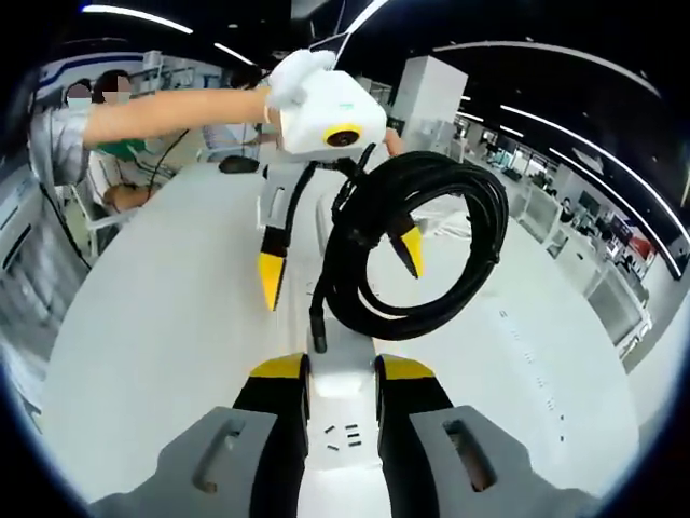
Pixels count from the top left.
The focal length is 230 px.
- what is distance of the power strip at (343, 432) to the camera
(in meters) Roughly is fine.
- 0.12 m
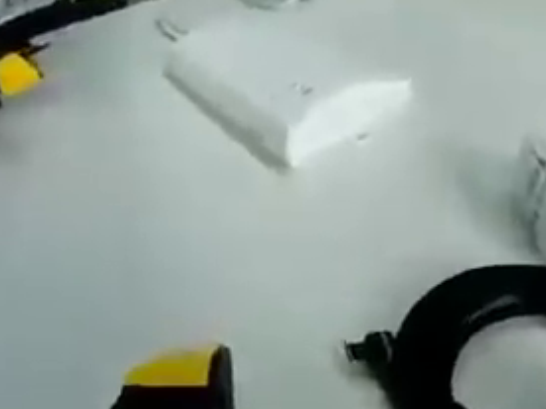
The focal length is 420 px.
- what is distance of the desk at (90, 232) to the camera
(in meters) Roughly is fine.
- 0.22 m
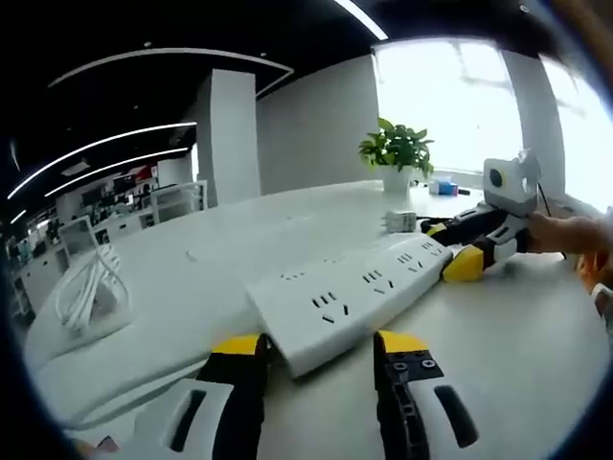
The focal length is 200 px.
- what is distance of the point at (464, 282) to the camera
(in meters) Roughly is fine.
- 0.17 m
